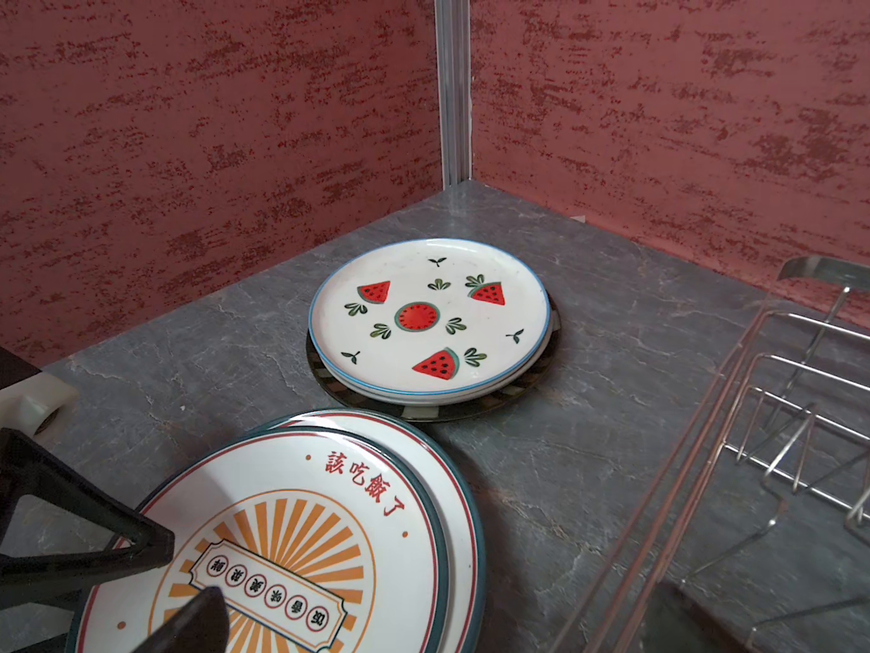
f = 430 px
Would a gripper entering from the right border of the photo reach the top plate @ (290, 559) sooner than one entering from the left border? no
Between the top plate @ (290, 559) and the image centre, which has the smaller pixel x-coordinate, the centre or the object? the object
